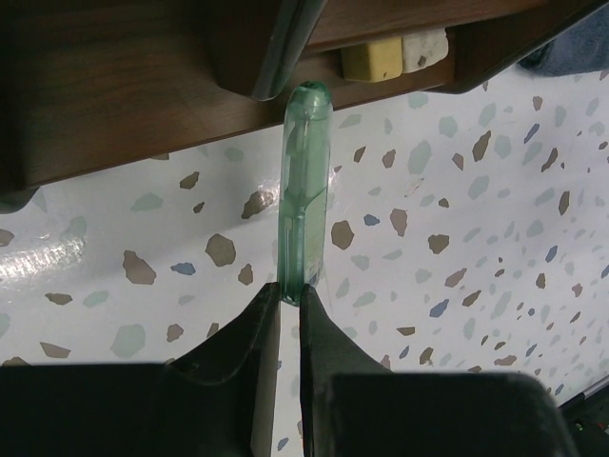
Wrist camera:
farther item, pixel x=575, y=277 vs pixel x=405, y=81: pixel x=575, y=277
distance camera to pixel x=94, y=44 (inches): 4.2
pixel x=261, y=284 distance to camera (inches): 8.3
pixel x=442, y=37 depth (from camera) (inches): 5.4
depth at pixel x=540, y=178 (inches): 10.9
